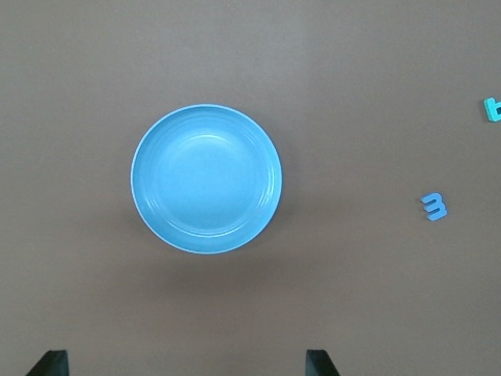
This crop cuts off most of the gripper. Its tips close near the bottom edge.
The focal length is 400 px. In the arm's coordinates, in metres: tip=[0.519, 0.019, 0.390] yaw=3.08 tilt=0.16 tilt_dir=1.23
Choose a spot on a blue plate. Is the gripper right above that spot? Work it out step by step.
Blue plate: pixel (206, 170)
Going straight down, the gripper lands at: (218, 182)
Gap right in the image ~ -0.015 m
Gap up in the image ~ 0.016 m
Image right, in the arm's axes = (cos(yaw), sin(yaw)) = (cos(3.08), sin(3.08)) = (-0.998, 0.062)
Image up, in the arm's axes = (-sin(yaw), cos(yaw)) = (-0.062, -0.998)
Move = gap right * image right + gap up * image up = -0.015 * (-0.998, 0.062) + 0.016 * (-0.062, -0.998) = (0.014, -0.017) m
New position = tip + move = (0.519, 0.019) + (0.014, -0.017) = (0.533, 0.002) m
Length of the move = sqrt(0.014**2 + (-0.017)**2) = 0.022 m
Lined up (within 0.02 m)? 0.022 >= 0.02, so no
